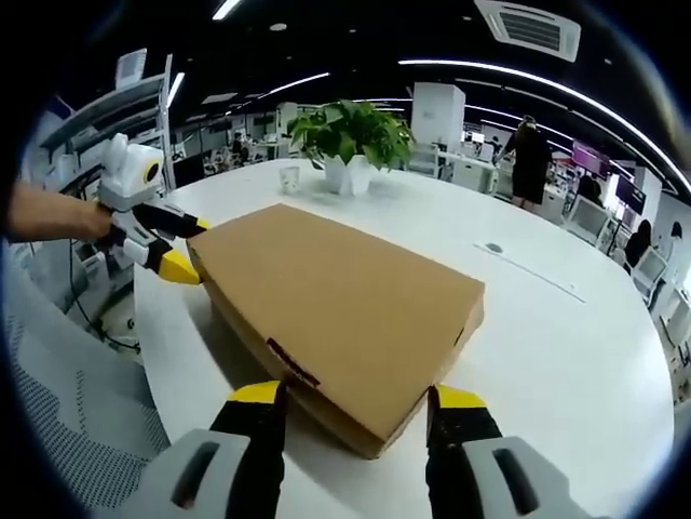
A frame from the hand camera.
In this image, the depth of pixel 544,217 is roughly two hundred five centimetres.
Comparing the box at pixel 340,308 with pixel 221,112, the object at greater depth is pixel 221,112.
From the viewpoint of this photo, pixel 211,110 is four hundred centimetres away.
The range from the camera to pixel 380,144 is fifty-five centimetres.
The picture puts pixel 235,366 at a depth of twenty centimetres.
